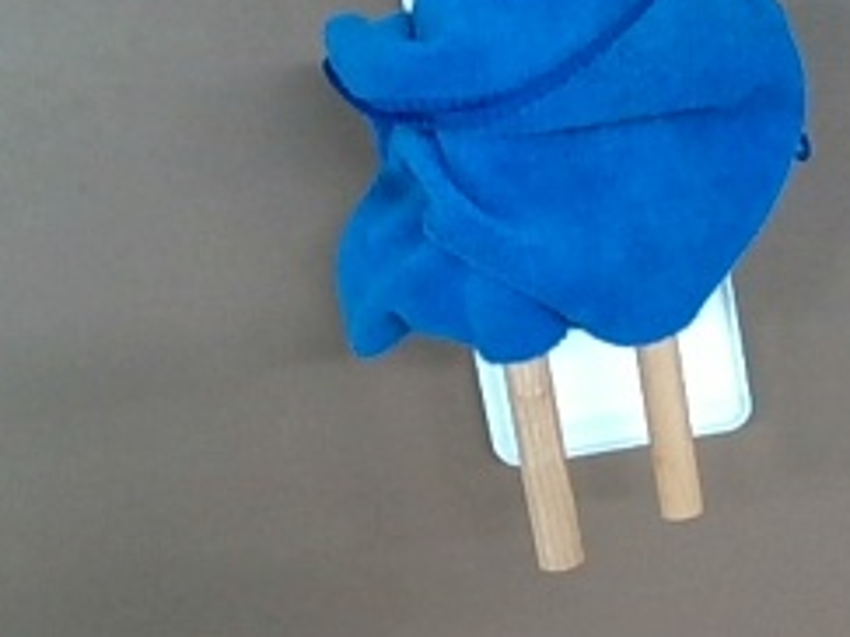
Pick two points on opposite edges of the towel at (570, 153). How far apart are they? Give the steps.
True span ≈ 14.7 cm
Opposite edges: (374, 180), (804, 123)
Apparent span = √((804 − 374)² + (180 − 123)²) = 434 px
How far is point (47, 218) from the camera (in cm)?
53.3
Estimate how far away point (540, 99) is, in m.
0.387
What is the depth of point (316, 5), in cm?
51.6
